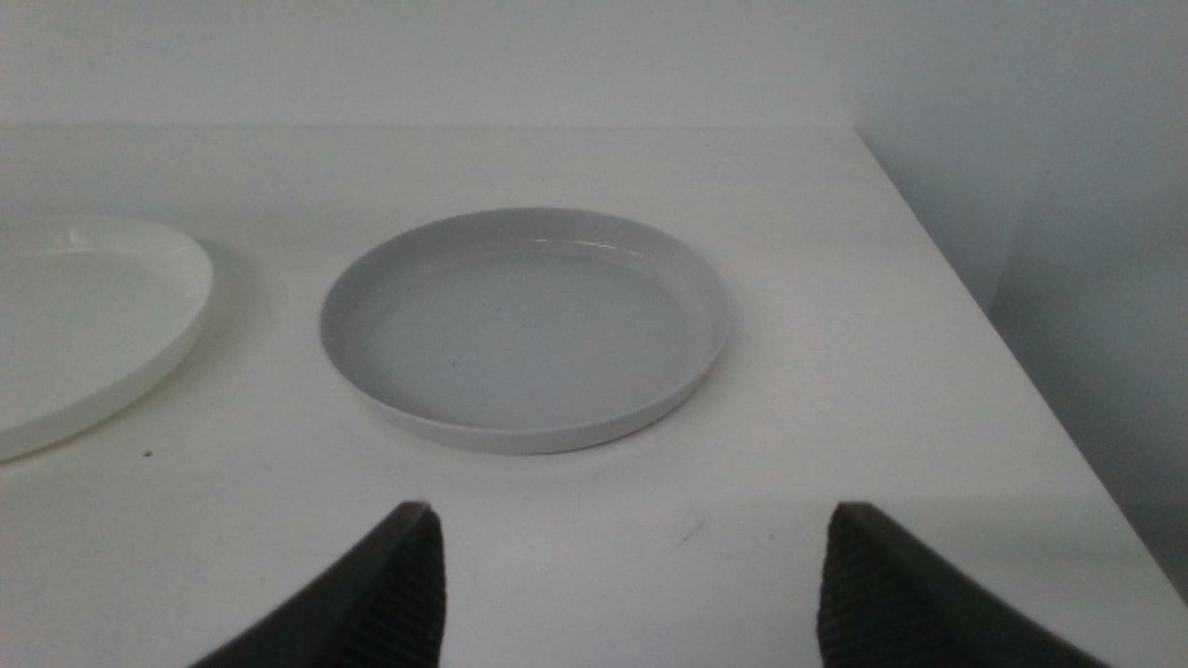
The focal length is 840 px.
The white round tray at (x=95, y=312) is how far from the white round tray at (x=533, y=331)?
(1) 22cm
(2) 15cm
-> 1
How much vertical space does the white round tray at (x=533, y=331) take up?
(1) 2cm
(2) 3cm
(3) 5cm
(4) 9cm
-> 1
